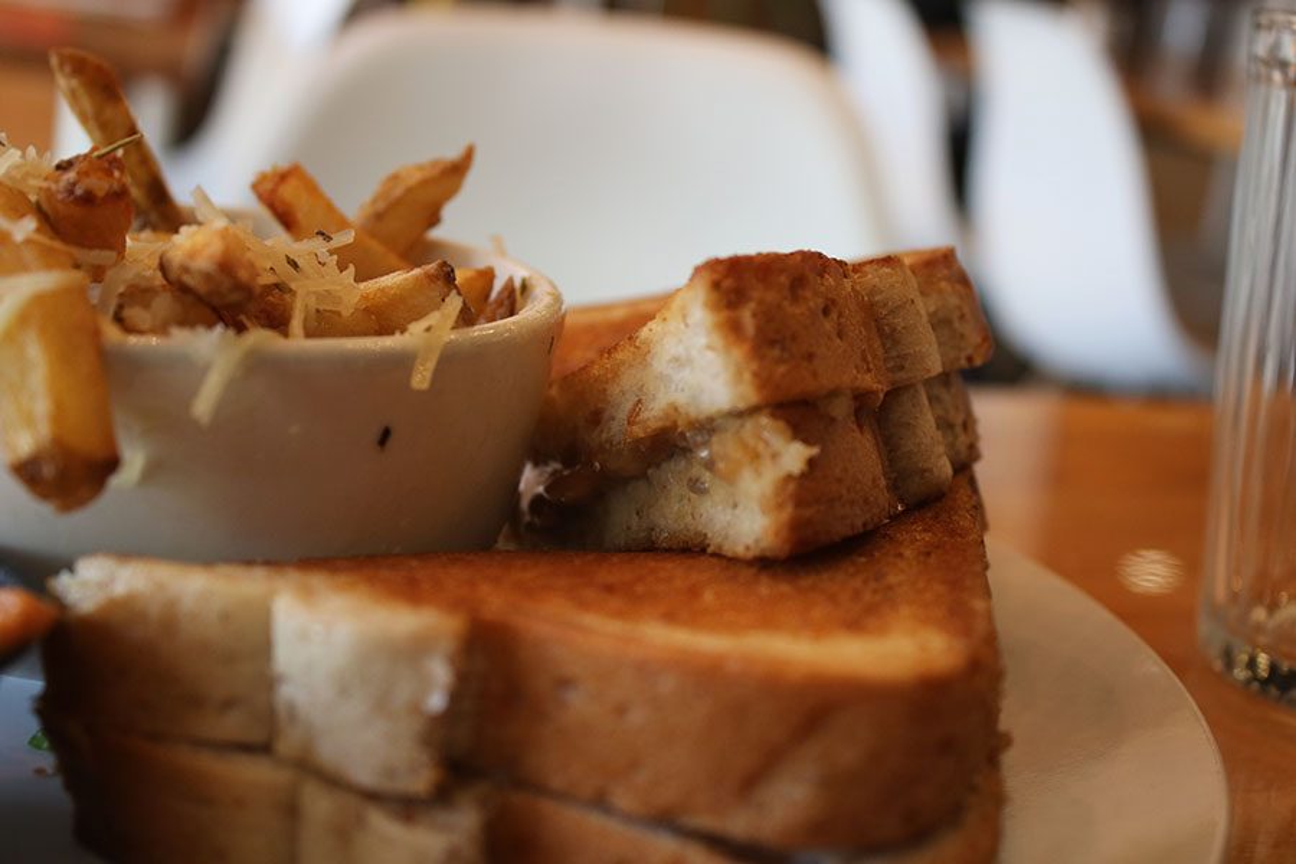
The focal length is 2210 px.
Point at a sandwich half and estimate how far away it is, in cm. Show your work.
Position in the image: (758, 409)
Edges: (524, 478), (987, 340)
Span in pixels = √((987 − 524)² + (478 − 340)²) = 483 px
Physical span ≈ 6.3 cm
Distance from the camera = focal length × physical span ÷ span in pixels = 2210 × 6.3 ÷ 483 = 28.8 cm
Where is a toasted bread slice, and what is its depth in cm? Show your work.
Position in the image: (592, 676)
Edges: (52, 654), (995, 690)
Span in pixels = √((995 − 52)² + (690 − 654)²) = 944 px
Physical span ≈ 10.7 cm
Distance from the camera = focal length × physical span ÷ span in pixels = 2210 × 10.7 ÷ 944 = 25.0 cm
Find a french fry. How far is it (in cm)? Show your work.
Position in the image: (114, 128)
Edges: (64, 48), (176, 229)
Span in pixels = √((176 − 64)² + (229 − 48)²) = 213 px
Physical span ≈ 2.9 cm
Distance from the camera = focal length × physical span ÷ span in pixels = 2210 × 2.9 ÷ 213 = 30.1 cm
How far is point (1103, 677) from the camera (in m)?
0.31
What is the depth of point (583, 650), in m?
0.25
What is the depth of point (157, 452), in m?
0.27
